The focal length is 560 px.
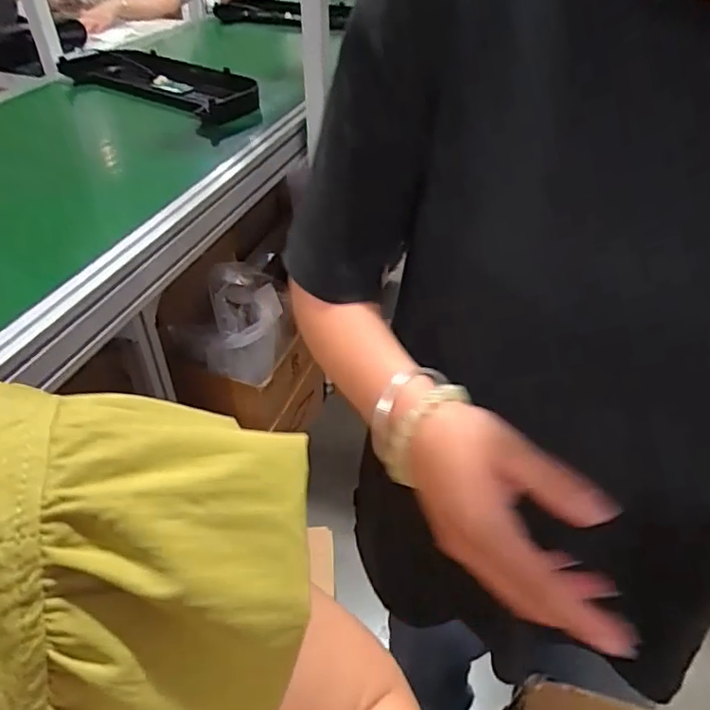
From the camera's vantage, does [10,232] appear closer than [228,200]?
No

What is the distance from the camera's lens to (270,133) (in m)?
1.054

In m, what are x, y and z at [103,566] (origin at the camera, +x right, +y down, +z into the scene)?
(-0.062, 0.053, 0.139)

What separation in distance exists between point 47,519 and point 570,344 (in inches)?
12.83

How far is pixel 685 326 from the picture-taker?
13.67 inches

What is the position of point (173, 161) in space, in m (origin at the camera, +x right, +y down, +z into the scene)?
(-0.422, -0.451, 1.304)

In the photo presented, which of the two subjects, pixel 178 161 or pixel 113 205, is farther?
pixel 113 205

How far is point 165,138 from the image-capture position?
1266 millimetres

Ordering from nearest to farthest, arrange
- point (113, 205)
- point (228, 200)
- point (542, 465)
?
point (542, 465)
point (228, 200)
point (113, 205)

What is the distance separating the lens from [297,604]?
0.512 feet

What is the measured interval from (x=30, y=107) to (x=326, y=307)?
1371mm

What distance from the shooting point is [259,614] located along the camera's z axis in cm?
15.1

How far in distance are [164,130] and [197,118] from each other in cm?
12.9

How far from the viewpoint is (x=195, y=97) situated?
48.00 inches

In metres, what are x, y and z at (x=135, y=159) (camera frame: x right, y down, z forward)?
(-0.534, -0.476, 1.364)

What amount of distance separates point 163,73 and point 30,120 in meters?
0.390

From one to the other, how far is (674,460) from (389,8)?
1.138ft

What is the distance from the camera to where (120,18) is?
5.420 ft

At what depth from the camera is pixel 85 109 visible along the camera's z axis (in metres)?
1.329

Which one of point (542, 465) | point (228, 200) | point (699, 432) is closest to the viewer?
point (542, 465)

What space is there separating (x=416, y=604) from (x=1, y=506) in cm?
52.4

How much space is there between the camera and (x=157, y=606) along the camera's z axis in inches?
5.66

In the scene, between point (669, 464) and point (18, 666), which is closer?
point (18, 666)
